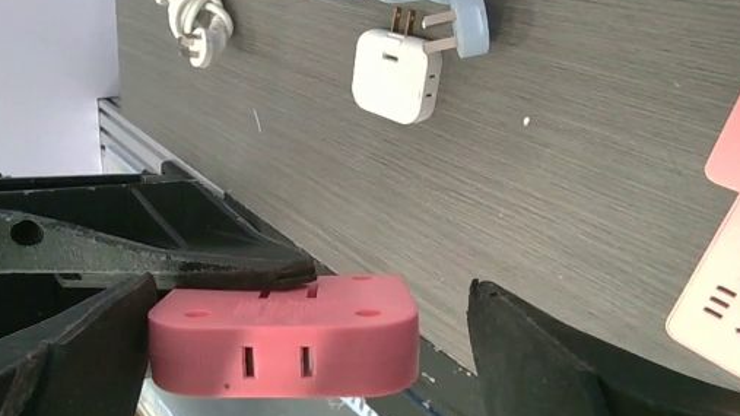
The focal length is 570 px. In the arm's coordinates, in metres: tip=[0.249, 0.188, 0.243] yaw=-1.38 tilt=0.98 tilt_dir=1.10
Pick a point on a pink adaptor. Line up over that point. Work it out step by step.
Pink adaptor: at (340, 336)
Where the gripper would land: (308, 281)
Offset right in the picture: about 0.025 m
Offset up in the picture: about 0.000 m
Picture right, in the arm's axes = (cos(yaw), sin(yaw)) = (cos(-1.38), sin(-1.38)) = (0.190, -0.982)
Picture up, in the arm's axes = (-sin(yaw), cos(yaw)) = (0.982, 0.190)
Move = offset right * picture right + offset up * picture up = 0.025 * (0.190, -0.982) + 0.000 * (0.982, 0.190) = (0.005, -0.025) m
Goal = tip + move = (0.249, 0.188) + (0.005, -0.025) = (0.254, 0.163) m
Length of the move = sqrt(0.005^2 + (-0.025)^2) = 0.025 m
Already lined up (within 0.02 m)? 0.025 >= 0.02, so no
